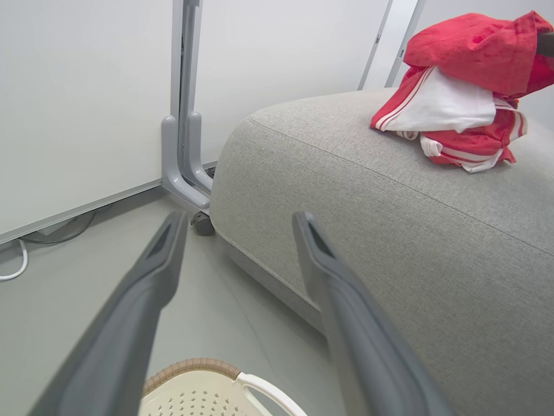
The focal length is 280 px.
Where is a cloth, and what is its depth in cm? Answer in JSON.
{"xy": [478, 68], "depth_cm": 28.4}
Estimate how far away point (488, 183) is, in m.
0.301
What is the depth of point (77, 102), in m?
0.487
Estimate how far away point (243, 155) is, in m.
0.435
